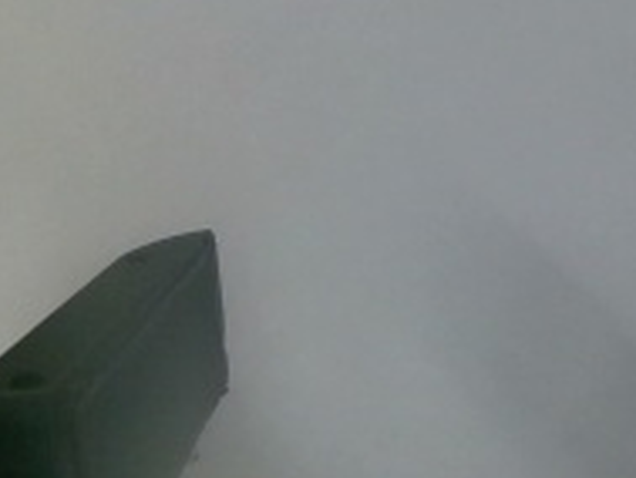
Prompt: what's the real distance the point at 624,52 to the point at 388,398
Answer in cm.
Response: about 10.8 centimeters

Prompt: what's the real distance the point at 250,119 to the point at 442,254
Answer in cm.
Response: about 7.2 centimeters

Prompt: what's the real distance the point at 583,446 to the point at 166,338
Answer in cm.
Response: about 9.5 centimeters

Prompt: how much behind the point at 166,338 is the point at 388,398
Answer in cm.
Response: about 7.6 centimeters

Prompt: How much farther away does the point at 624,52 sit than the point at 556,314? Answer in cm.
Response: about 2.5 centimeters

Prompt: Is the point at 583,446 more distant from the camera than 6 centimeters? Return a boolean.
Response: true

